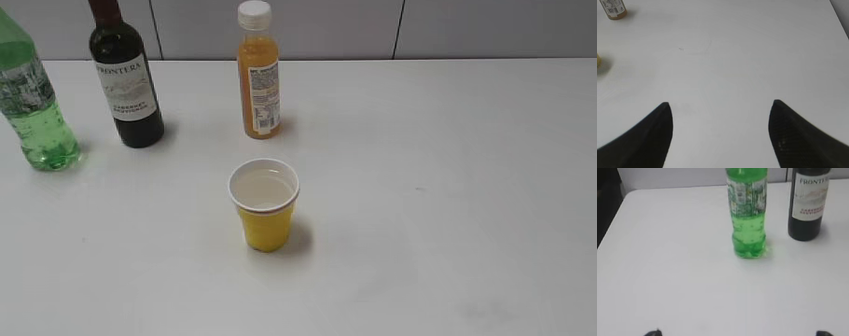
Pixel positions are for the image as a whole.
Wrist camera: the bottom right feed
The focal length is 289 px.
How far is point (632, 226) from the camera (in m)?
0.625
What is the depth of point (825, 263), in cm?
51.8
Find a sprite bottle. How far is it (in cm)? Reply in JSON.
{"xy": [746, 203], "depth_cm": 43.7}
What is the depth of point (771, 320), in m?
0.437
